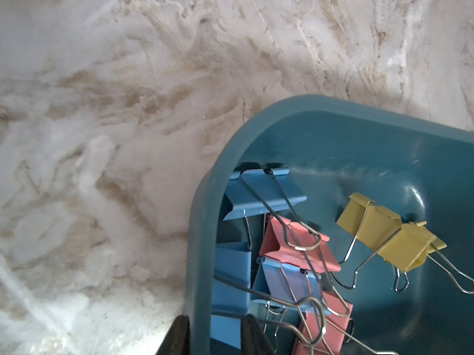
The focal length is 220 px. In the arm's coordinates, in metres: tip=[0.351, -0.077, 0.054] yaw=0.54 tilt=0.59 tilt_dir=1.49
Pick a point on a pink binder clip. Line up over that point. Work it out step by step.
Pink binder clip: at (275, 249)
Spot straight below the gripper: (192, 287)
Error right in the picture ≈ 0.044 m
Error up in the picture ≈ 0.023 m
Picture right, in the arm's axes = (cos(yaw), sin(yaw)) = (cos(0.54), sin(0.54)) = (0.858, 0.514)
Picture up, in the arm's axes = (-sin(yaw), cos(yaw)) = (-0.514, 0.858)
Move = error right × picture right + error up × picture up = 0.044 × (0.858, 0.514) + 0.023 × (-0.514, 0.858) = (0.026, 0.042) m
Goal = tip + move = (0.351, -0.077) + (0.026, 0.042) = (0.377, -0.035) m
Length of the move = √(0.026² + 0.042²) = 0.049 m
Already lined up (within 0.02 m)? 0.049 ≥ 0.02, so no
